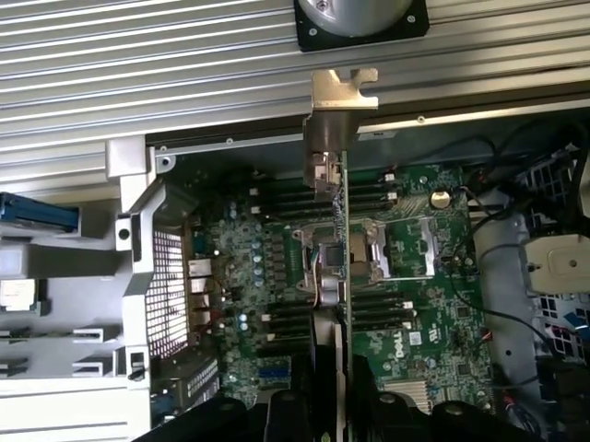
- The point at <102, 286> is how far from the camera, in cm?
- About 42.9 cm.
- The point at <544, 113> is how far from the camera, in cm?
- About 25.8 cm.
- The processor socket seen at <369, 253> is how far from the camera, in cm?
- About 39.2 cm.
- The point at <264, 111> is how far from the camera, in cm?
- About 44.3 cm.
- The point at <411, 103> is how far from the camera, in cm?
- About 25.6 cm.
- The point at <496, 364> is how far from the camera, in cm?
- About 38.5 cm.
